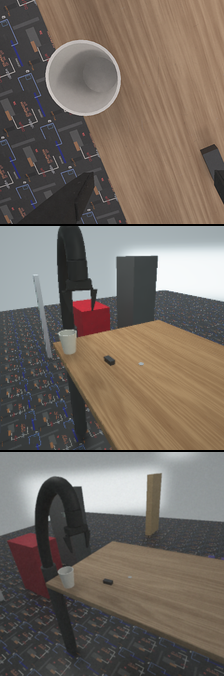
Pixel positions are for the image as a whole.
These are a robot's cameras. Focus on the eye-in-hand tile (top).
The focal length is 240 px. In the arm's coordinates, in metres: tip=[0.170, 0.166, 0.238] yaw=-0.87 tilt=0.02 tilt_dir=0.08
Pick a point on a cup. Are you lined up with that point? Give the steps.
Cup: pixel (83, 77)
Where the gripper would land: (150, 114)
Offset right in the image ≈ -0.091 m
Offset up in the image ≈ 0.053 m
Image right, in the arm's axes = (cos(yaw), sin(yaw)) = (cos(-0.87), sin(-0.87)) = (0.645, -0.764)
Image up, in the arm's axes = (-sin(yaw), cos(yaw)) = (0.764, 0.645)
Move = offset right · image right + offset up · image up = -0.091 · (0.645, -0.764) + 0.053 · (0.764, 0.645) = (-0.018, 0.104) m
Goal = tip + move = (0.170, 0.166) + (-0.018, 0.104) = (0.152, 0.270) m
Length of the move = √((-0.018)² + 0.104²) = 0.106 m
Lined up (within 0.02 m)? 0.106 ≥ 0.02, so no
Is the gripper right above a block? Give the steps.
Block: pixel (212, 159)
Where the gripper would land: (150, 114)
Offset right in the image ≈ 0.084 m
Offset up in the image ≈ -0.063 m
Image right, in the arm's axes = (cos(yaw), sin(yaw)) = (cos(-0.87), sin(-0.87)) = (0.645, -0.764)
Image up, in the arm's axes = (-sin(yaw), cos(yaw)) = (0.764, 0.645)
Move = offset right · image right + offset up · image up = 0.084 · (0.645, -0.764) + (-0.063) · (0.764, 0.645) = (0.006, -0.105) m
Goal = tip + move = (0.170, 0.166) + (0.006, -0.105) = (0.176, 0.061) m
Length of the move = √(0.006² + (-0.105)²) = 0.105 m
Lined up (within 0.02 m)? 0.105 ≥ 0.02, so no
